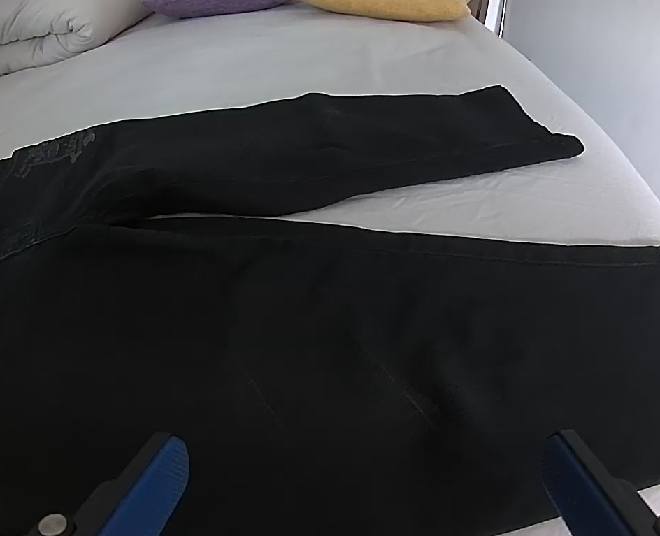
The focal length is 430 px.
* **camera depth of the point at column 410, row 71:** 61.5 centimetres
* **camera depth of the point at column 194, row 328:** 24.1 centimetres
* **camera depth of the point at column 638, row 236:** 34.5 centimetres
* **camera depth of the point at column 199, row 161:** 36.1 centimetres
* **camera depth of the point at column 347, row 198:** 34.6 centimetres
